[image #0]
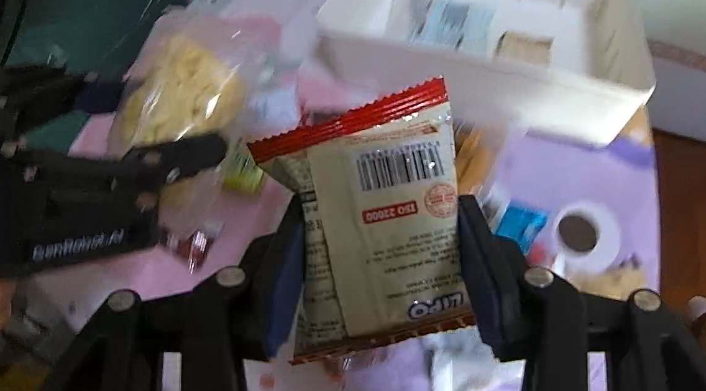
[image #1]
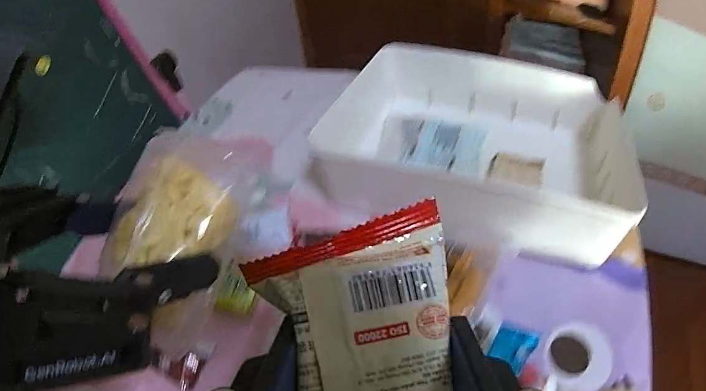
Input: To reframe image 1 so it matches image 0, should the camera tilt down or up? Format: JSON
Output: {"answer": "down"}
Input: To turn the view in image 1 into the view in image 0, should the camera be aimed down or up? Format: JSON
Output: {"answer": "down"}
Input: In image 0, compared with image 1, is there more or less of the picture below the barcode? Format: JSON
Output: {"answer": "more"}
